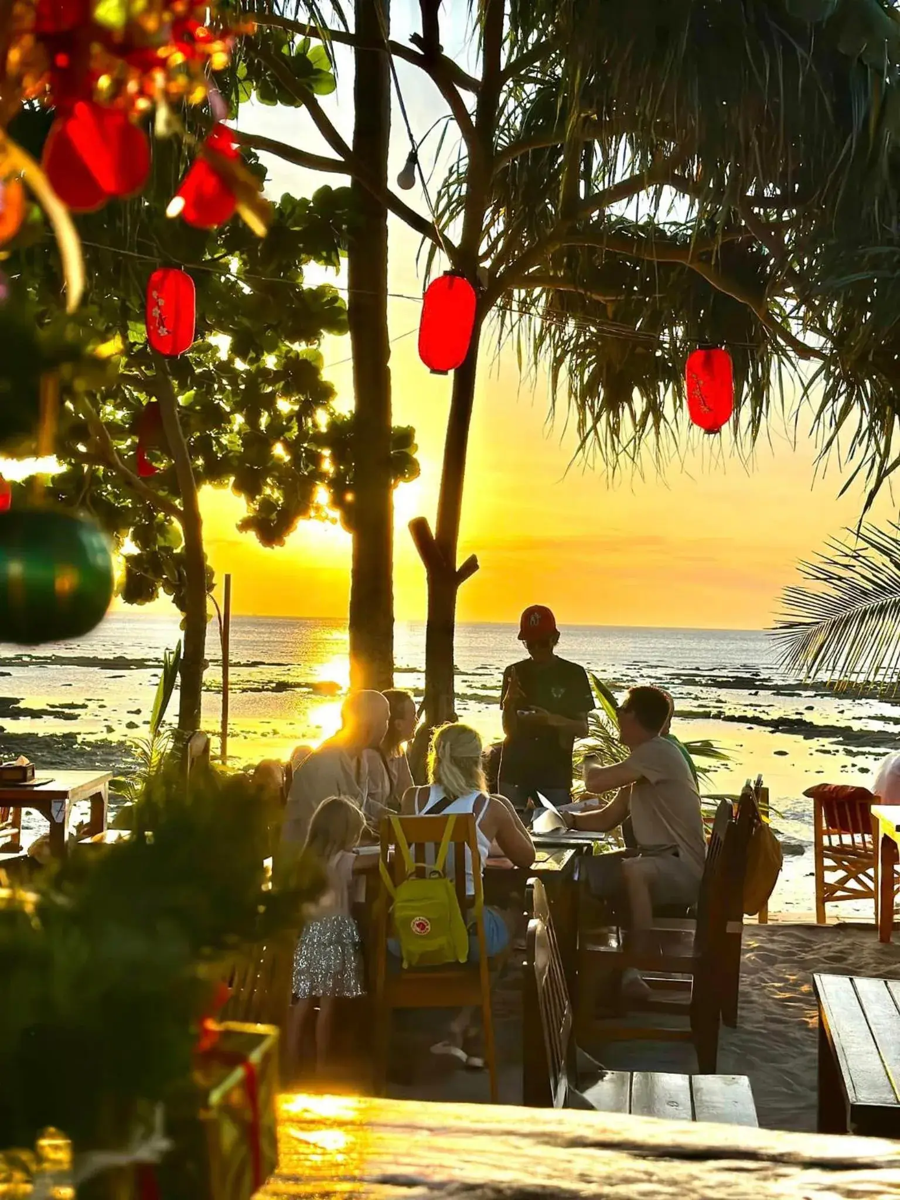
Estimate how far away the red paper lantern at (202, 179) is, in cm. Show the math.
Edges: (222, 124), (170, 217)
Actual size ~ 6.3 cm
Size in pixels = sqrt((222 - 170)**2 + (217 - 124)**2) = 107 px
Focal length ~ 1150 px
Distance from the camera = focal length * actual size / size in pixels = 1150 * 6.3 / 107 = 67.7 cm
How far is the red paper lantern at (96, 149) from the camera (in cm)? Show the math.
Edges: (87, 100), (87, 211)
Actual size ~ 6.0 cm
Size in pixels = 211 - 100 = 111 px
Distance from the camera = focal length * actual size / size in pixels = 1150 * 6.0 / 111 = 62.2 cm
